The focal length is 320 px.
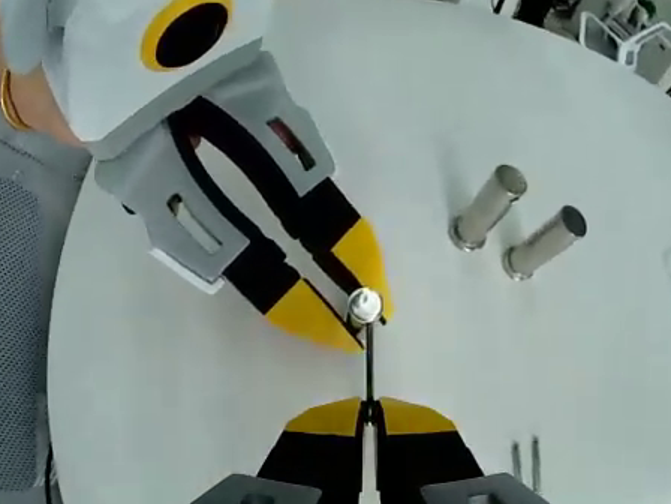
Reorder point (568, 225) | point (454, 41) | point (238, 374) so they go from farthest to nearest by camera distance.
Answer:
point (454, 41)
point (238, 374)
point (568, 225)

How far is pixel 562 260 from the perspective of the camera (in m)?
0.195

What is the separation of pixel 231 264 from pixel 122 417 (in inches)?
5.61

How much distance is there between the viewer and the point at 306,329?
121mm

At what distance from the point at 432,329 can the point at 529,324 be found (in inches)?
2.76

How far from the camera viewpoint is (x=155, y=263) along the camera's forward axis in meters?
0.187

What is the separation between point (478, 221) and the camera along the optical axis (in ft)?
0.562

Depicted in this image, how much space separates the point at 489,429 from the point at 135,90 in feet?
0.739

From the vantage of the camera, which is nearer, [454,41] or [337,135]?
[337,135]

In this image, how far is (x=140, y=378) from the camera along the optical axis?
15.7 centimetres

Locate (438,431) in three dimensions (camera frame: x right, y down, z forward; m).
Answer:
(0.028, 0.051, 0.076)

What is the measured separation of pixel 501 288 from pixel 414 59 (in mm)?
248

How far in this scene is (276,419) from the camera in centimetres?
15.4

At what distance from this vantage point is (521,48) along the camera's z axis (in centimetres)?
32.6

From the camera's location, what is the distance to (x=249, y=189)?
21.0 centimetres

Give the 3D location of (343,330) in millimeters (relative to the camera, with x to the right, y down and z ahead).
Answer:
(3, 32, 127)

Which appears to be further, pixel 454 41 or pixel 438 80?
pixel 454 41

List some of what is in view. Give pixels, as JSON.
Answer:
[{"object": "cotter pin", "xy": [370, 366]}]
